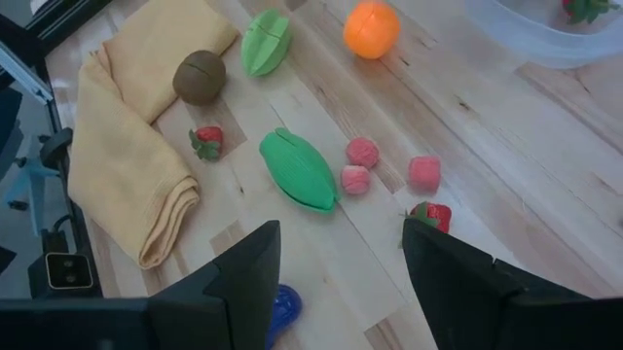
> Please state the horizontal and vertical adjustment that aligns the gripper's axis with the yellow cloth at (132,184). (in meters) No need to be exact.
0.22 left, 0.08 down
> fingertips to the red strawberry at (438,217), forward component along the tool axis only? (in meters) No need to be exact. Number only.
0.12
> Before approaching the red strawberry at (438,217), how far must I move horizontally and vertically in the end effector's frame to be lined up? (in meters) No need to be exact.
0.08 right, 0.06 down
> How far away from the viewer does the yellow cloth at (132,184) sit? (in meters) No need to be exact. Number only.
0.36
